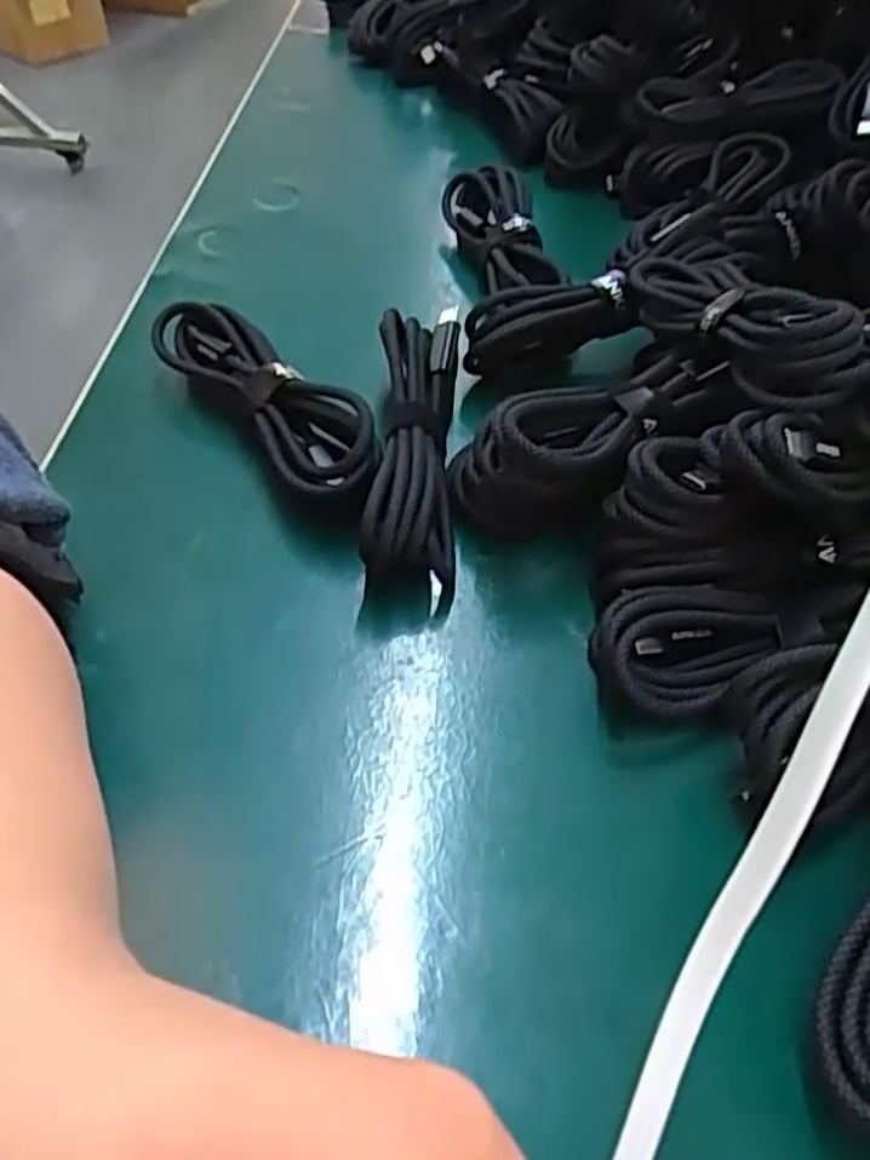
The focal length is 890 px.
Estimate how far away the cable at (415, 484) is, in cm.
28.4
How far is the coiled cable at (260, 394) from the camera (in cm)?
29.8
